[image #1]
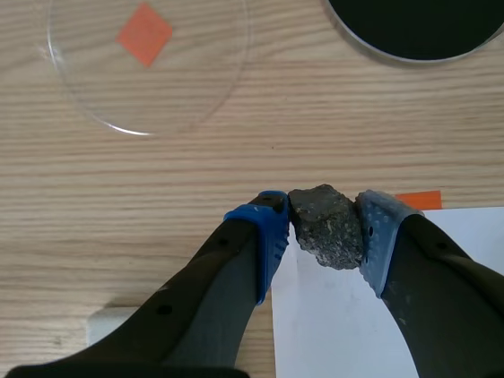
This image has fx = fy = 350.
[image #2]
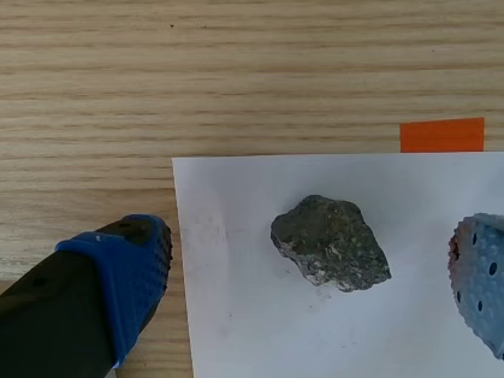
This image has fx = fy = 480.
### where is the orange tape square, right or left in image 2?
right

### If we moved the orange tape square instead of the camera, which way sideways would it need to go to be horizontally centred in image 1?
right

